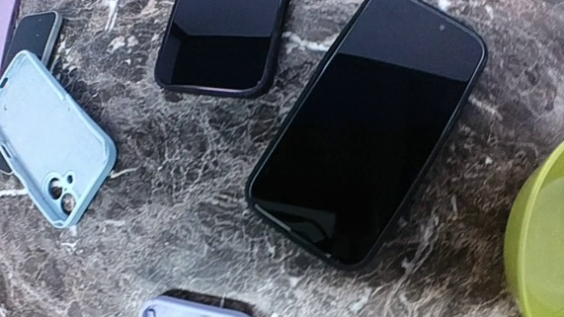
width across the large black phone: 0.076 metres
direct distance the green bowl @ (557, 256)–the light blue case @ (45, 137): 0.343 metres
